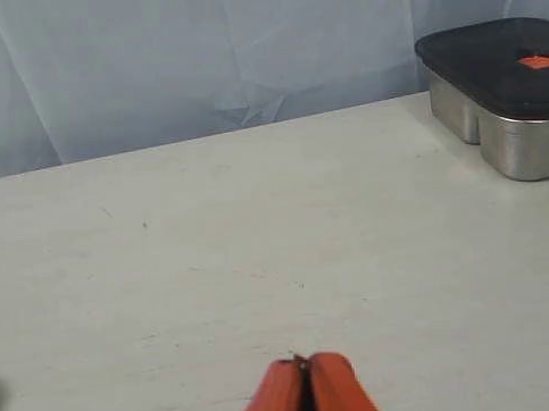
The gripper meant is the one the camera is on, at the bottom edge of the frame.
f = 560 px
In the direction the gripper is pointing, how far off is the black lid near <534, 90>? 36.0 cm more.
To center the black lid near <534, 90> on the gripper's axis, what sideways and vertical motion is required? It's 18.5 cm to the right and 3.5 cm up.
